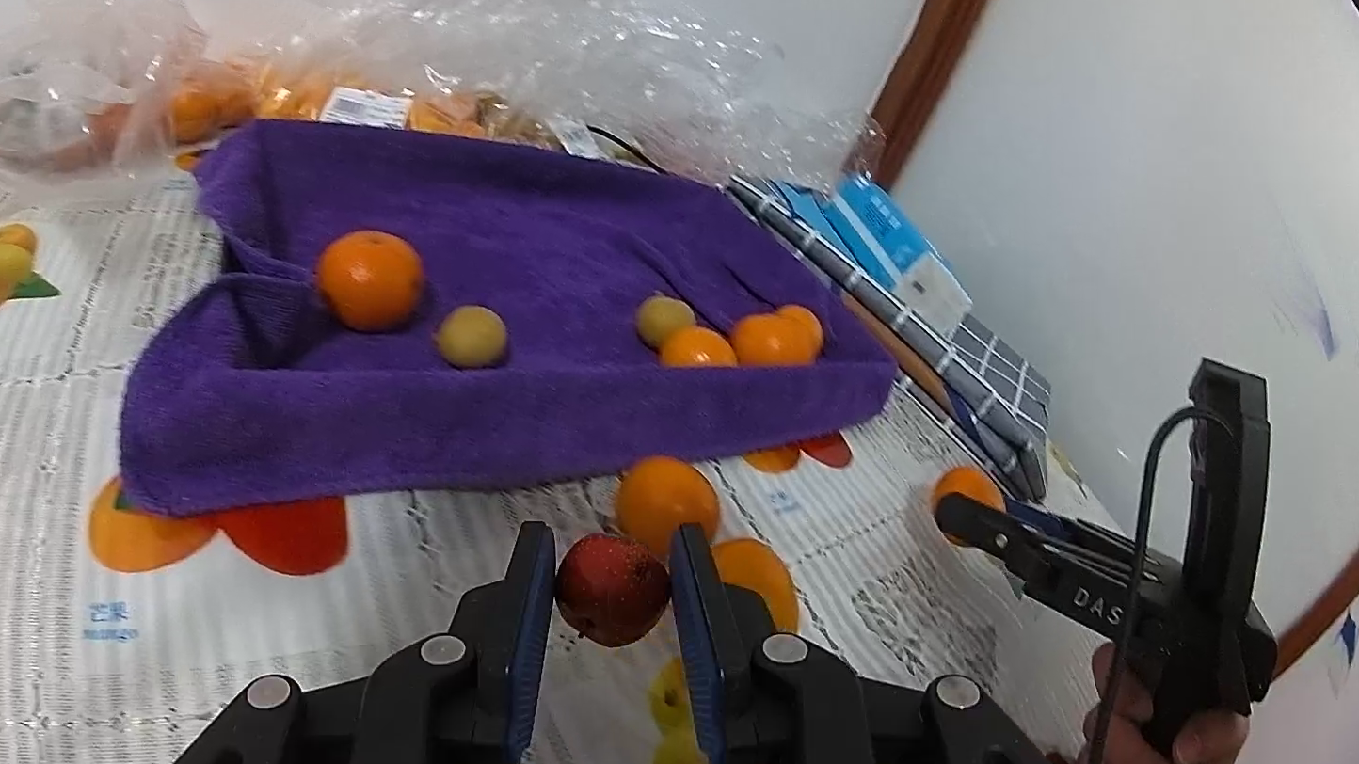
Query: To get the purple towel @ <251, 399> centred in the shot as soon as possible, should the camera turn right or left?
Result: left
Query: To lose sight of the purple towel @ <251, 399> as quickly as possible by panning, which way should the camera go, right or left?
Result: right
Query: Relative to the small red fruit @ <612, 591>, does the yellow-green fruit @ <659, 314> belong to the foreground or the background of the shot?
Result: the background
